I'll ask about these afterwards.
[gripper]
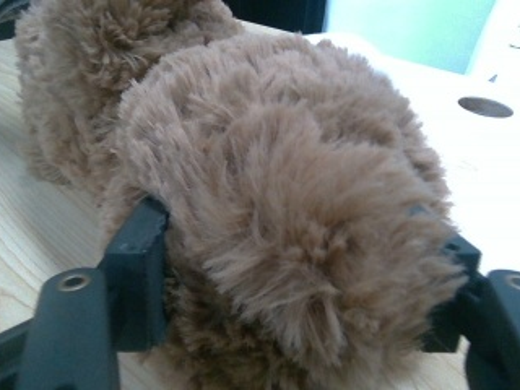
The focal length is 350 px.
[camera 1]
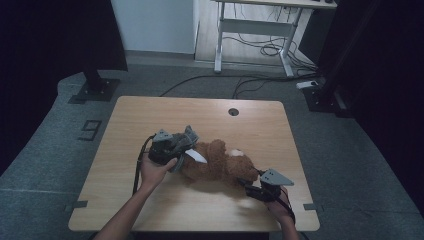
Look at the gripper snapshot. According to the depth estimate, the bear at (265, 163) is 7.6 cm from the camera.
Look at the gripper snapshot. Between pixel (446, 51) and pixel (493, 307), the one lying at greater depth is pixel (446, 51).
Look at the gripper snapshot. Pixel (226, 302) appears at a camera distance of 7.3 cm.
